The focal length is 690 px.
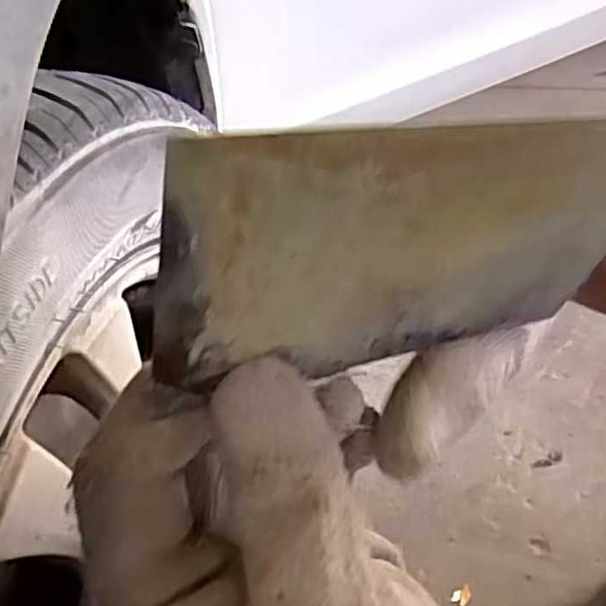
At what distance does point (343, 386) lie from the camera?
0.598 feet

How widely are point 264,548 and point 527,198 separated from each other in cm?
10.0

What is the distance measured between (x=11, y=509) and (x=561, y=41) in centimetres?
114.3

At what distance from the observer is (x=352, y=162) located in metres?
0.132

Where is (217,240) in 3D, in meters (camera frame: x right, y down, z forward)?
(-0.016, -0.012, 0.134)

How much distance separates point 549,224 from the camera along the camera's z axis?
0.571ft

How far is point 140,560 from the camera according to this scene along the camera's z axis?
16.5 centimetres

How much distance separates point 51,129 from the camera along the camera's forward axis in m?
0.283

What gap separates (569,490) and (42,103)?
0.691m

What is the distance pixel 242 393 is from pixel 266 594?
0.041 metres

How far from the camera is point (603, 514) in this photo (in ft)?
2.439

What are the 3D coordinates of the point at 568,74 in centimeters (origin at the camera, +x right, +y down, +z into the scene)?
(81.5, -70.4, 196.5)

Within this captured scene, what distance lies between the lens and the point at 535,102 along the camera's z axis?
5.980 ft

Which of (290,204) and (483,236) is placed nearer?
(290,204)

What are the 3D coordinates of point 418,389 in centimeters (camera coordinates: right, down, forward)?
(3.1, 2.2, 17.9)

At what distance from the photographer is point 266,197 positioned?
12.9 centimetres

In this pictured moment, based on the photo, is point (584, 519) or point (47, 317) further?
point (584, 519)

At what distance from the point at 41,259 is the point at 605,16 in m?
1.253

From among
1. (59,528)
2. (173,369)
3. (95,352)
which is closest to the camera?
(173,369)

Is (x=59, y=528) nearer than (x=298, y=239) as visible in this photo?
No

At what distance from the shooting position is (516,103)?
5.866 ft

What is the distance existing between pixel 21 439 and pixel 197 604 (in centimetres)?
15.6

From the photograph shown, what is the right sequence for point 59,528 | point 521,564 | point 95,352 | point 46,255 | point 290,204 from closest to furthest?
point 290,204
point 46,255
point 59,528
point 95,352
point 521,564
